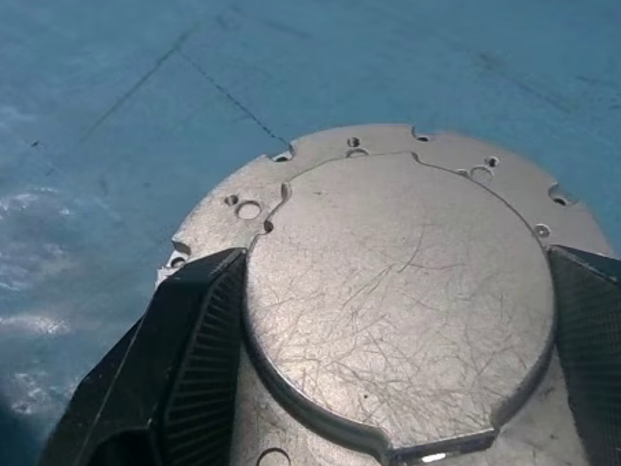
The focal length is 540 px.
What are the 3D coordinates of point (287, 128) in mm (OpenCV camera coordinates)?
(-8, -37, 191)

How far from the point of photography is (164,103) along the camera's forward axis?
0.20 metres

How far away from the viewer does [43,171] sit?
7.27 inches

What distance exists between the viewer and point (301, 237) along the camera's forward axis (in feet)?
0.34

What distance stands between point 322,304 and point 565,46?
0.582 ft

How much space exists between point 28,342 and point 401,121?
13.4 cm

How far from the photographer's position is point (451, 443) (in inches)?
3.14

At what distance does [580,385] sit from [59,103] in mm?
197

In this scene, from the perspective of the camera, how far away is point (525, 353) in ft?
0.29

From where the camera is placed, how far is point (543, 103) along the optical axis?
0.627 feet

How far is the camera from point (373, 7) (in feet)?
0.77

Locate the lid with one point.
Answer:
(401, 298)

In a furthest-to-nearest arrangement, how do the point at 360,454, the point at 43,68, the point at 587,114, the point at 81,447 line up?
the point at 43,68, the point at 587,114, the point at 360,454, the point at 81,447

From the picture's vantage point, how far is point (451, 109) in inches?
7.57

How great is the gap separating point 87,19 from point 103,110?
67 millimetres

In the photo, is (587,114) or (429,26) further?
(429,26)

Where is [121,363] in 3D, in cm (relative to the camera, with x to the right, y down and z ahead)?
(-2.4, 1.6, 7.0)

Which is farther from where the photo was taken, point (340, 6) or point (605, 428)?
point (340, 6)
